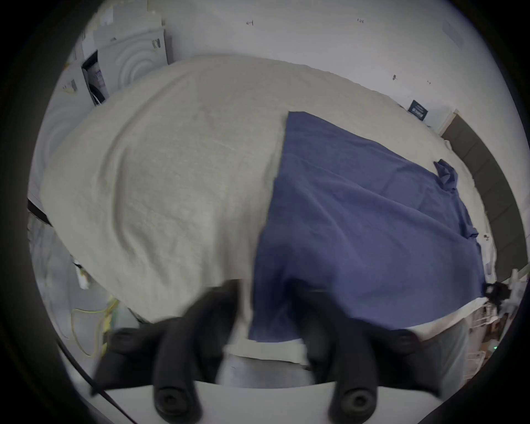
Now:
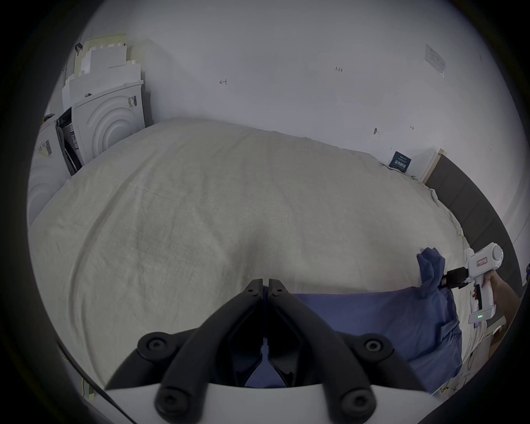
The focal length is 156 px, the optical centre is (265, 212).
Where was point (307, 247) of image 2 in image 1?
[344, 115]
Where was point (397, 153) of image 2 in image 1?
[414, 102]
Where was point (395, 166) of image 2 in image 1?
[412, 113]
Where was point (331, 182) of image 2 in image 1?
[356, 96]
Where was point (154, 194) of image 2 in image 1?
[208, 82]
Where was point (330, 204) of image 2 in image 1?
[357, 104]
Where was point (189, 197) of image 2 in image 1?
[242, 82]
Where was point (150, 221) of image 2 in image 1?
[210, 92]
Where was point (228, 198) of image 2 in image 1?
[276, 84]
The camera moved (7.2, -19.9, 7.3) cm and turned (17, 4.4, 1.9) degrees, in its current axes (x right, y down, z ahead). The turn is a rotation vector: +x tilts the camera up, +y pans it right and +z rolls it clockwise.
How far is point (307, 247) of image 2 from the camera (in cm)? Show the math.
Same point in image 1: (344, 115)
Lens distortion: too large to triangulate
Depth ≈ 27.9 cm
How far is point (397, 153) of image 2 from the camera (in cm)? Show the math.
Same point in image 1: (414, 102)
Lens distortion: too large to triangulate
Depth ≈ 78.2 cm
